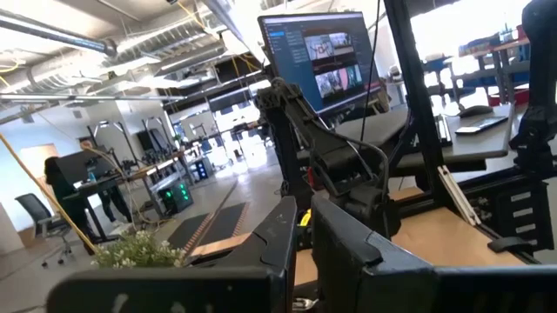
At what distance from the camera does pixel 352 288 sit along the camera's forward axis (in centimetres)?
6.6

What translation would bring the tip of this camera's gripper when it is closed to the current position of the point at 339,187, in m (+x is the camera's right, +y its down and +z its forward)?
(0.088, 0.027, 0.357)

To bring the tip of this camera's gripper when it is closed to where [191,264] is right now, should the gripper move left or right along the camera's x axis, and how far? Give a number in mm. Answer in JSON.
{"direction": "left", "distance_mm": 267}

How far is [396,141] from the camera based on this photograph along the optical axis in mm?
1047

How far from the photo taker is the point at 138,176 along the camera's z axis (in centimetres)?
449.7

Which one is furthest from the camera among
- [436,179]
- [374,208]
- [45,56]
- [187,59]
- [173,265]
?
[187,59]

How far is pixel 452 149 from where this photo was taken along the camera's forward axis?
0.872 meters

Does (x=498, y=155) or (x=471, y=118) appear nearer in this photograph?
(x=498, y=155)

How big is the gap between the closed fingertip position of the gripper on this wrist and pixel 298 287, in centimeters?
53.2

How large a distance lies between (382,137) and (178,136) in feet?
17.551

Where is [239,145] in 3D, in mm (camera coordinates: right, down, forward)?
(-845, -284, 5812)

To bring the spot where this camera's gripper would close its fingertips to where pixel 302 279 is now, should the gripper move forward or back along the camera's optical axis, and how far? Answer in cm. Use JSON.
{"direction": "forward", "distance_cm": 49.7}

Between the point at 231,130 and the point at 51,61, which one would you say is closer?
the point at 51,61

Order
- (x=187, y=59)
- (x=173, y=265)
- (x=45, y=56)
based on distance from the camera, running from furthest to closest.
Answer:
(x=187, y=59)
(x=45, y=56)
(x=173, y=265)

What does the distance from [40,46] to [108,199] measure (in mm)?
2325

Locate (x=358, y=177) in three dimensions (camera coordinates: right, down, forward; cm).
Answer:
(13.1, 3.1, 47.5)

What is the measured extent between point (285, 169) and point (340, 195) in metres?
0.258

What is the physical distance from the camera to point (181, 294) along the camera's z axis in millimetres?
35

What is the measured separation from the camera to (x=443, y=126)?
3.458 ft

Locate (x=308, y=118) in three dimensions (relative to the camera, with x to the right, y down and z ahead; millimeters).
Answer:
(52, -77, 532)

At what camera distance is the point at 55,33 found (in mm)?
3209

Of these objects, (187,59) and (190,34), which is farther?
(187,59)

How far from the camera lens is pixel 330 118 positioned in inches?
47.87

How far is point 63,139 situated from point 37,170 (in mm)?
668

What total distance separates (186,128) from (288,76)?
5.070 m

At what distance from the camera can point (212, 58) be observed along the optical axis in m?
5.370

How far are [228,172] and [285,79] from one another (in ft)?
16.794
